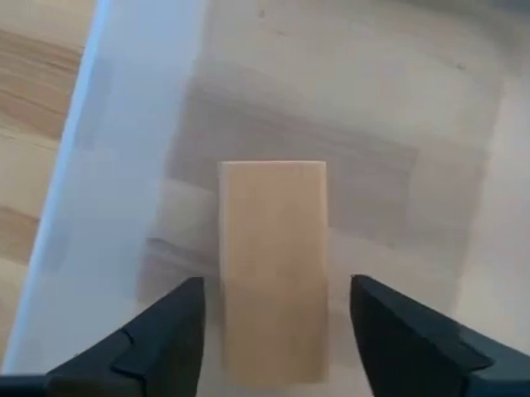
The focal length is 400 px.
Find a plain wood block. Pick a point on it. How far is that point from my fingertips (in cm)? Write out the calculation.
Where the fingertips would meet: at (283, 292), depth ~ 10.9 cm
Plain wood block: at (274, 192), depth ~ 10.9 cm
Ahead = object depth - fingertip depth = 10.9 - 10.9 = 0.0 cm
Right of the fingertips ~ -0.2 cm
Down from the fingertips ~ -2.7 cm
Straight-line distance = sqrt(ahead**2 + right**2 + down**2) = sqrt(0.0**2 + (-0.2)**2 + (-2.7)**2) = 2.7 cm
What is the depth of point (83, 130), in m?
0.141
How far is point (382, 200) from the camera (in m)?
0.143
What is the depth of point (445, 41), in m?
0.145
